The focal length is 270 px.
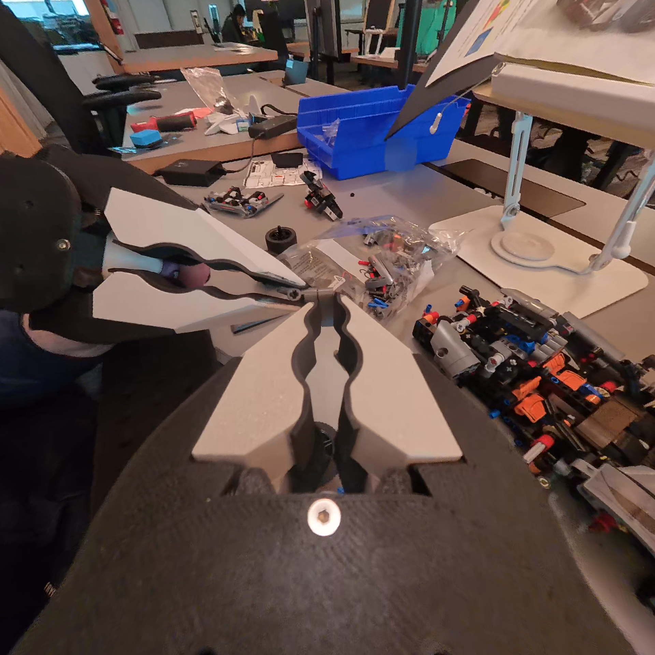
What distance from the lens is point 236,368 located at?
8.8cm

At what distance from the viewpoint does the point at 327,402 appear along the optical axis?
9.48 inches

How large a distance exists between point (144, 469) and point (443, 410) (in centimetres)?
7.4

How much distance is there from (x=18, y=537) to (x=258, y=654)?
30.7 cm

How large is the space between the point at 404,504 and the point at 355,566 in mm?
13

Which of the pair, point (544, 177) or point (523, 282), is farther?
point (544, 177)

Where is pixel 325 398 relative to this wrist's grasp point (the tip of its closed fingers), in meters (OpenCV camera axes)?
(-0.002, 0.078, 0.091)

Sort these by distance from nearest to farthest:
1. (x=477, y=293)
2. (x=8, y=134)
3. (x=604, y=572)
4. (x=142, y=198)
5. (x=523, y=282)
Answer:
1. (x=142, y=198)
2. (x=604, y=572)
3. (x=477, y=293)
4. (x=523, y=282)
5. (x=8, y=134)

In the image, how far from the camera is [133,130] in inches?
27.91

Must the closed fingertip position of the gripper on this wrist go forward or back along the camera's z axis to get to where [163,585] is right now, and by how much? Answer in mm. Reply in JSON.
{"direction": "back", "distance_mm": 111}

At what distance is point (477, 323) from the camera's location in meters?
0.242

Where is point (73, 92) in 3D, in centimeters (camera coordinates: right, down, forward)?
(-90.6, -83.6, 98.0)

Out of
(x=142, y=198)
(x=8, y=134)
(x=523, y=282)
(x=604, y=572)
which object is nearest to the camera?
(x=142, y=198)

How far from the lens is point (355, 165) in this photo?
0.539 m

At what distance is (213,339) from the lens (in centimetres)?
29.3

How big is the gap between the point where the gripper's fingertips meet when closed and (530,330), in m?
0.158

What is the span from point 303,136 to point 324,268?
0.440 metres

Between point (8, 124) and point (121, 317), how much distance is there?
642 millimetres

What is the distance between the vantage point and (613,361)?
0.684ft

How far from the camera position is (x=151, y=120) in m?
0.725

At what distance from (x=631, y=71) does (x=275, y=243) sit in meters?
0.350

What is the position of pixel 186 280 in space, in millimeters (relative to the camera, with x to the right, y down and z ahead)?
(-98, -33, 191)

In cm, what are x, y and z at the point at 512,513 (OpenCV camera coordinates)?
(3.6, 3.6, 5.4)

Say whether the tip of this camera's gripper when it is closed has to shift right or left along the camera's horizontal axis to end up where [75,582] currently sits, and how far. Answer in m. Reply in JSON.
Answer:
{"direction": "left", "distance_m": 0.042}

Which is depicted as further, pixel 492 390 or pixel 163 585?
pixel 492 390

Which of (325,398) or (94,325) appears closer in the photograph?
(94,325)

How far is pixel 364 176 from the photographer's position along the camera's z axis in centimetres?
56.2
